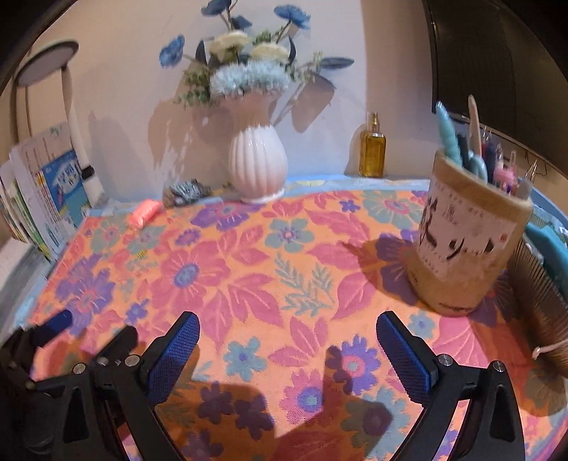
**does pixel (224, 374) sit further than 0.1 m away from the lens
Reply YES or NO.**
YES

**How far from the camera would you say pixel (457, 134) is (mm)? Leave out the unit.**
111

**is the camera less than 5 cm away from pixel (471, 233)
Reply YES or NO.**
NO

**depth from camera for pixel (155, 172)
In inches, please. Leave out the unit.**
15.8

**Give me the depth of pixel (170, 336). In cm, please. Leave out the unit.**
8.2

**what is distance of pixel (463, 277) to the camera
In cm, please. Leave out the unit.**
12.6

